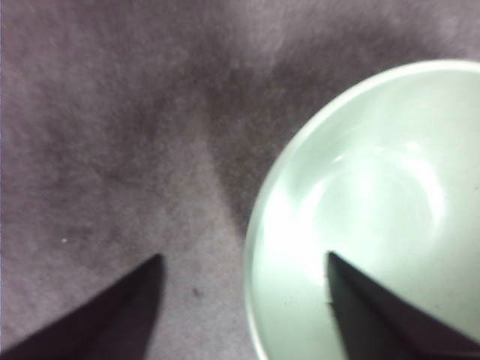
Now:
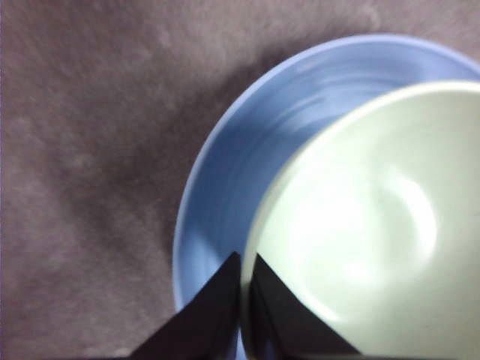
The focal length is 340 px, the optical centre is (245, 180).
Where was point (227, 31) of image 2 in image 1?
out of view
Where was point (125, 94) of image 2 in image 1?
out of view
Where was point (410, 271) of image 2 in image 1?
out of view
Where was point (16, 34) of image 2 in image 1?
out of view
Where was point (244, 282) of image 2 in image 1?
on the gripper
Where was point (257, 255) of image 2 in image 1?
on the gripper
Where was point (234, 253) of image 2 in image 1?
on the gripper
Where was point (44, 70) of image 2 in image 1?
out of view
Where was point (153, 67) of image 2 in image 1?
out of view
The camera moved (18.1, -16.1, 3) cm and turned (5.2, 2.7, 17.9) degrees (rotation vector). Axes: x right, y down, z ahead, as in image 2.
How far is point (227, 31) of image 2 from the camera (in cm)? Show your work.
In image 1: out of view, so can't triangulate
Depth ≈ 16.8 cm
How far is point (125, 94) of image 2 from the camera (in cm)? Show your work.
In image 1: out of view, so can't triangulate
Depth ≈ 15.8 cm
